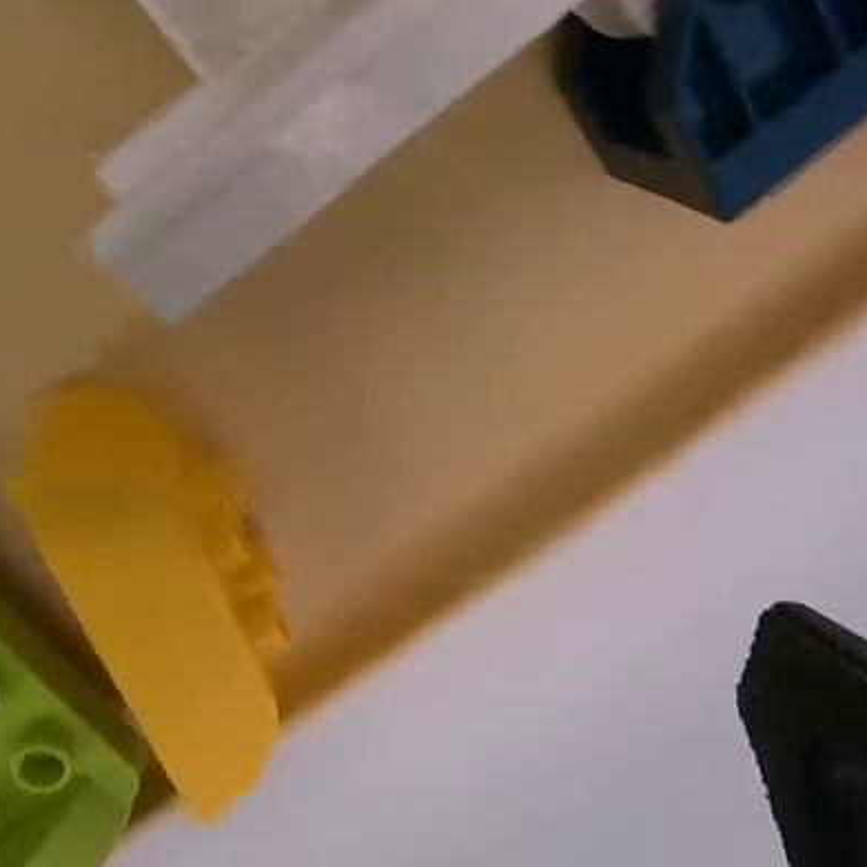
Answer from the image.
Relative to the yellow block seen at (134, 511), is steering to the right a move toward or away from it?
away from
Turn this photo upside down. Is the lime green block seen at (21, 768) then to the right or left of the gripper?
right
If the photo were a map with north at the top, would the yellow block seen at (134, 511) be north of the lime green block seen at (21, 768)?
yes
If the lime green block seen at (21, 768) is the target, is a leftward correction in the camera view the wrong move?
no
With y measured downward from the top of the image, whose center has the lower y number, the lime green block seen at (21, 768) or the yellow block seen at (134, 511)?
the yellow block
